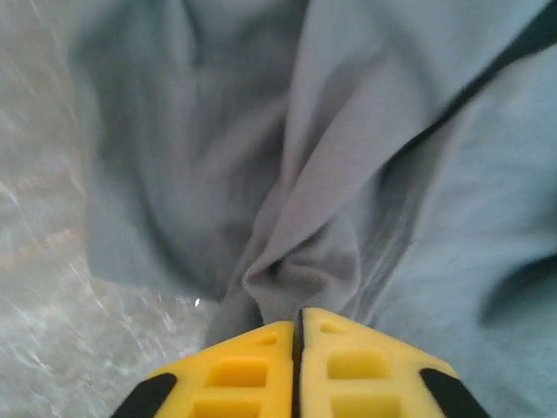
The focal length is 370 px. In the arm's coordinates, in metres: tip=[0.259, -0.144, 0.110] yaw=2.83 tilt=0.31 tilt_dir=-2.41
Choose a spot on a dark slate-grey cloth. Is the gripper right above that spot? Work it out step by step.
Dark slate-grey cloth: pixel (266, 72)
Spot straight below the gripper: (284, 283)
Gap right in the image: about 0.000 m
Gap up in the image: about 0.072 m
Image right, in the arm's axes = (cos(yaw), sin(yaw)) = (cos(2.83), sin(2.83)) = (-0.952, 0.307)
Image up, in the arm's axes = (-sin(yaw), cos(yaw)) = (-0.307, -0.952)
Move = gap right * image right + gap up * image up = 0.000 * (-0.952, 0.307) + 0.072 * (-0.307, -0.952) = (-0.022, -0.069) m
Target = tip + move = (0.259, -0.144) + (-0.022, -0.069) = (0.237, -0.213) m
Distance to move = sqrt((-0.022)^2 + (-0.069)^2) = 0.072 m
Lined up (within 0.02 m)? 0.072 >= 0.02, so no
